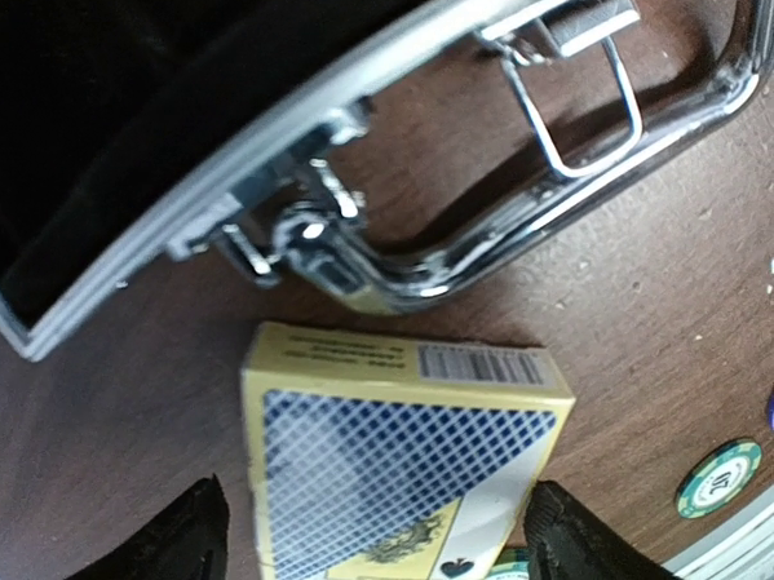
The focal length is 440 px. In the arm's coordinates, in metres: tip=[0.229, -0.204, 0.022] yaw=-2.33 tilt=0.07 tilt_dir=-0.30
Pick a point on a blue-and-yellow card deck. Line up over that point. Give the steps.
Blue-and-yellow card deck: pixel (387, 464)
Going straight down, the gripper lands at: (376, 508)
Error right in the image ~ 0.002 m
Error up in the image ~ 0.018 m
Image right, in the arm's axes = (cos(yaw), sin(yaw)) = (cos(-2.33), sin(-2.33)) = (-0.688, -0.725)
Image up, in the arm's axes = (-sin(yaw), cos(yaw)) = (0.725, -0.688)
Move = error right * image right + error up * image up = 0.002 * (-0.688, -0.725) + 0.018 * (0.725, -0.688) = (0.012, -0.014) m
New position = tip + move = (0.229, -0.204) + (0.012, -0.014) = (0.241, -0.218) m
Distance to move = sqrt(0.012**2 + (-0.014)**2) = 0.018 m
Lined up already (within 0.02 m)? 0.018 < 0.02, so yes
